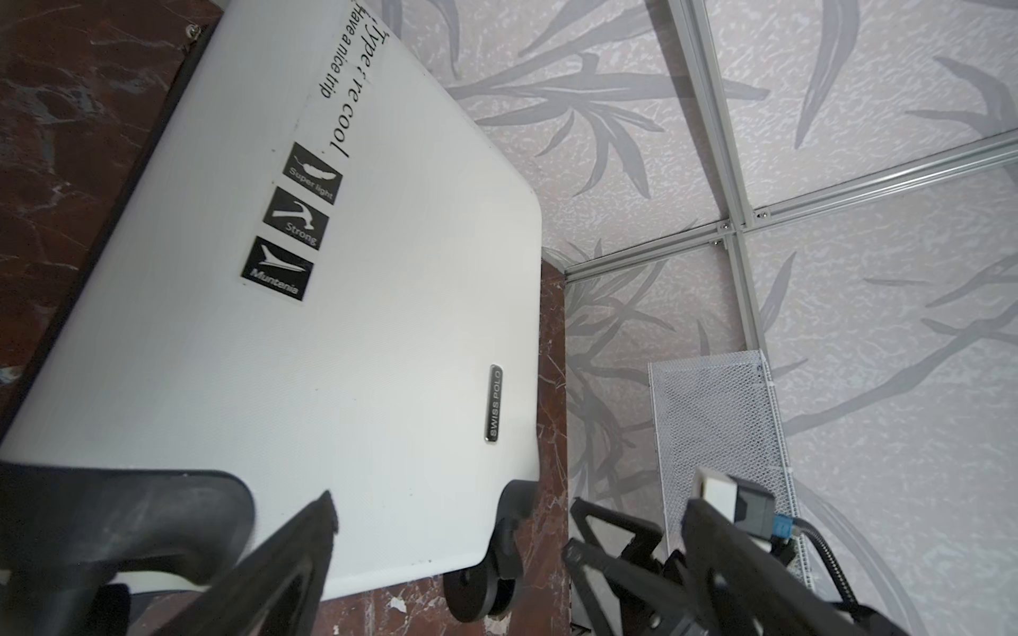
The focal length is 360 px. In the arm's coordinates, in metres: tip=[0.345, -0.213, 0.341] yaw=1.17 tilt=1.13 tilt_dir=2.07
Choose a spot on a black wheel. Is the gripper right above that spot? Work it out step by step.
Black wheel: at (472, 586)
Spot straight below the gripper: (292, 492)
Gap right in the picture ≈ 0.166 m
Gap up in the picture ≈ -0.081 m
Picture right, in the arm's axes = (cos(yaw), sin(yaw)) = (cos(1.17), sin(1.17)) = (0.390, 0.921)
Picture up, in the arm's axes = (-sin(yaw), cos(yaw)) = (-0.921, 0.390)
Move = gap right × picture right + gap up × picture up = 0.166 × (0.390, 0.921) + (-0.081) × (-0.921, 0.390) = (0.139, 0.121) m
Target = tip + move = (0.345, -0.213) + (0.139, 0.121) = (0.484, -0.092) m
Distance to move = √(0.139² + 0.121²) = 0.184 m
Lined up (within 0.02 m)? 0.184 ≥ 0.02, so no
